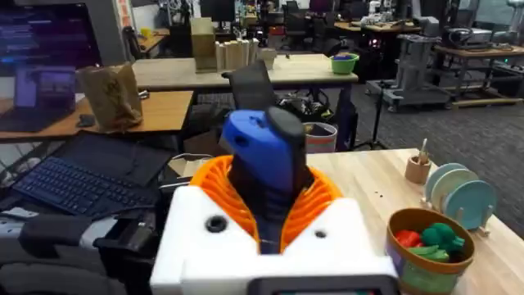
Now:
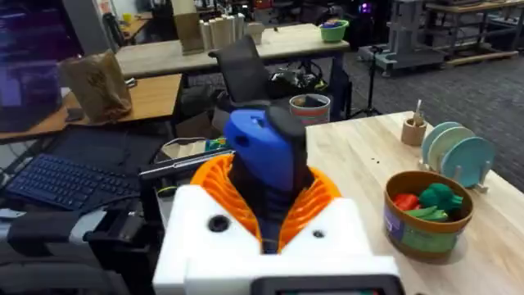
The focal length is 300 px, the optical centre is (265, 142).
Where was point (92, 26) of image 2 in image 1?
[112, 38]
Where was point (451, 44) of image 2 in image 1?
[457, 86]
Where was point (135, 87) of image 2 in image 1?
[147, 99]
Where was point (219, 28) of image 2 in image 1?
[233, 50]
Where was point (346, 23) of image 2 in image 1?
[357, 57]
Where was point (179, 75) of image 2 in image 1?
[191, 92]
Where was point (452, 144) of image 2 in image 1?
[456, 185]
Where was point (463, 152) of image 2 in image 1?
[466, 194]
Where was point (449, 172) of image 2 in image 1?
[452, 213]
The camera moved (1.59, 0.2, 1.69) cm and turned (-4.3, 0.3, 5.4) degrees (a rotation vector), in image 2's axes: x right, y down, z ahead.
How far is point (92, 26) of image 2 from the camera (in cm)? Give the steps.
Same point in image 1: (112, 38)
Lens distortion: small
Without the rotation = (112, 38) rotated by (4.3, -0.3, -5.4) degrees = (95, 27)
Disparity in x = 95 - 92 = 3 px, too small to triangulate
Depth by eye ≈ 281.5 cm
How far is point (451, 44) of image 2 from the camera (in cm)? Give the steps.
Same point in image 1: (457, 86)
Lens distortion: small
Without the rotation = (457, 86) rotated by (4.3, -0.3, -5.4) degrees = (451, 44)
Disparity in x = 451 - 451 = 0 px, too small to triangulate
Depth by eye ≈ 378.5 cm
